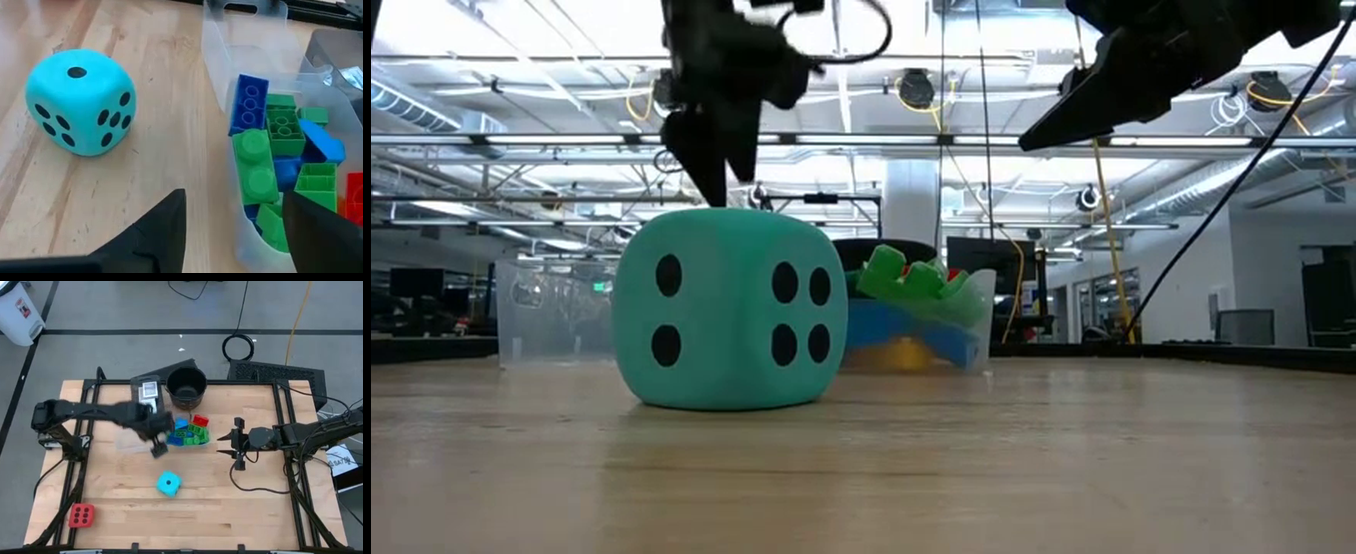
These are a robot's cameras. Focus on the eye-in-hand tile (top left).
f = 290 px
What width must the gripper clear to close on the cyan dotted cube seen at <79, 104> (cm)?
10.3 cm
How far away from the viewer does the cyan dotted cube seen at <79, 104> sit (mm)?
253 mm
